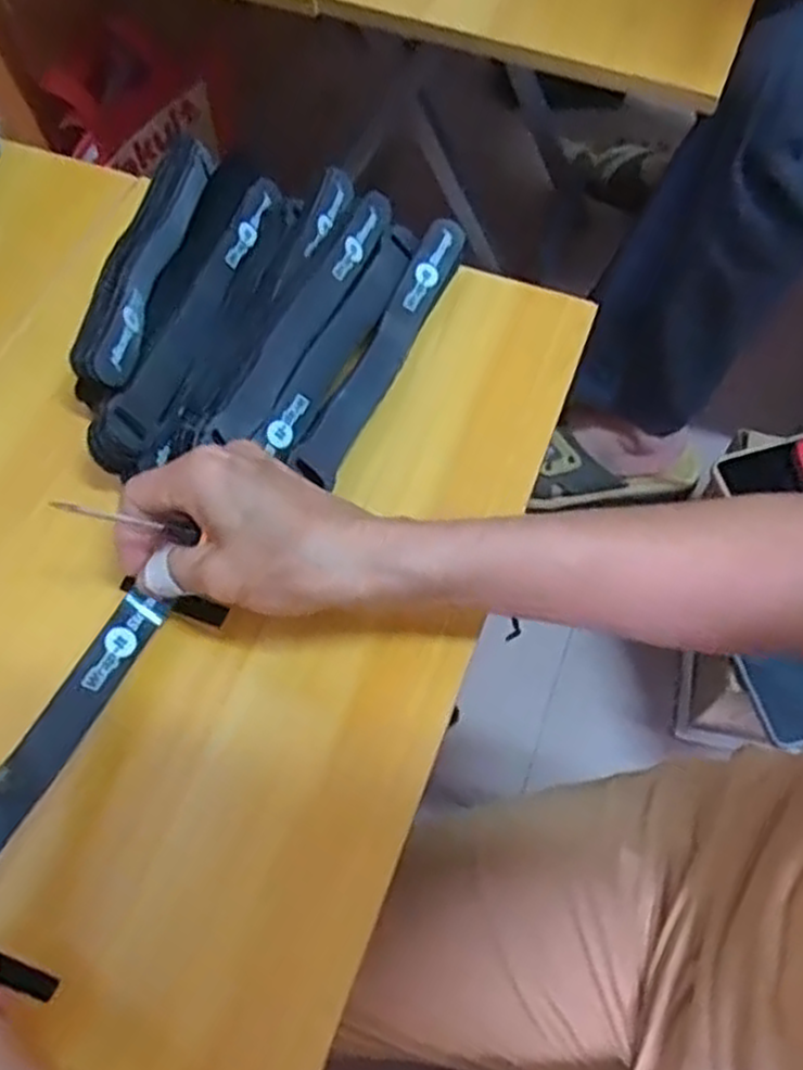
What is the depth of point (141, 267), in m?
0.453
